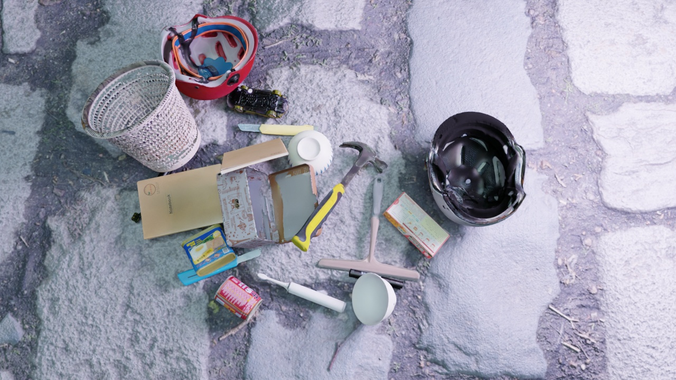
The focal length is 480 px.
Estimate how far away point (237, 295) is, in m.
1.081
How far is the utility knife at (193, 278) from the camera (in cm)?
115.4
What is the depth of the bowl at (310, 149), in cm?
119.6
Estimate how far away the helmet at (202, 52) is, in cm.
120.7
